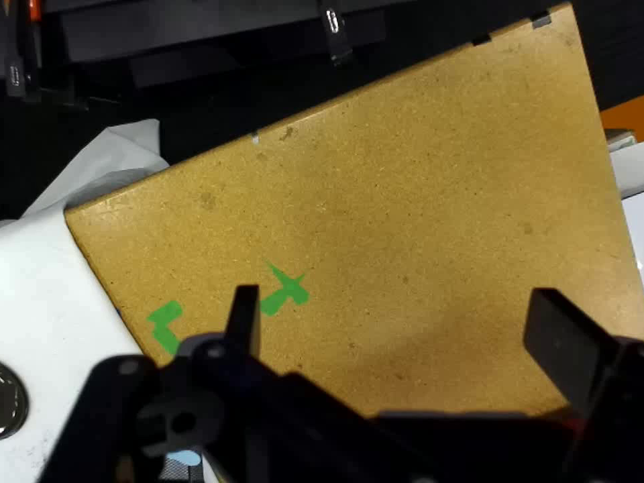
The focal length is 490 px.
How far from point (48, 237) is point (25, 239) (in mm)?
29

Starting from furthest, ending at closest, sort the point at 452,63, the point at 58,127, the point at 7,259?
the point at 58,127
the point at 7,259
the point at 452,63

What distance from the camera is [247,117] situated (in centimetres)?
135.0

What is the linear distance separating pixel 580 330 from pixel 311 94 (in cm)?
128.6

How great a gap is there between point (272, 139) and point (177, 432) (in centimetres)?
46.7

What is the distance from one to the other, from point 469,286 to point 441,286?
3.4 centimetres

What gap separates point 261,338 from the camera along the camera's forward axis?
610 mm

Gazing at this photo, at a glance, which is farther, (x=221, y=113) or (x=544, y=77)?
(x=221, y=113)

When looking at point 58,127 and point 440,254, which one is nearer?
point 440,254

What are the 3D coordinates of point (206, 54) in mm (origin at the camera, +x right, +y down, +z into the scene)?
(-285, -460, 1202)

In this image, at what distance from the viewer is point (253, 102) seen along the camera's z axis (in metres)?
1.341

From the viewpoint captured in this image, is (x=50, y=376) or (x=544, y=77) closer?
(x=544, y=77)

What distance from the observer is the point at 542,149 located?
0.555 meters

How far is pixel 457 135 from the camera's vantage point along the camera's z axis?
550 millimetres

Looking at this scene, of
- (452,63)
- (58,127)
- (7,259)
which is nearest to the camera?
(452,63)

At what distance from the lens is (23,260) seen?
1.909 ft

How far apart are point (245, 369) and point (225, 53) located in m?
1.219

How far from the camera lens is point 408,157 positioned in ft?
1.824

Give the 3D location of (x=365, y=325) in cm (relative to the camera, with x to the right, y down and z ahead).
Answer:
(5.4, 10.4, 60.7)

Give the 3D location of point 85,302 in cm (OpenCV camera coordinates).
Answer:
(-29.1, 7.6, 59.5)

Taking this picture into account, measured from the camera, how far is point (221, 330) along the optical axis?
1.996ft

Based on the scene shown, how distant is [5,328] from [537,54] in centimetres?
69.7

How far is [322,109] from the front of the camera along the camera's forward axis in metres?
0.542
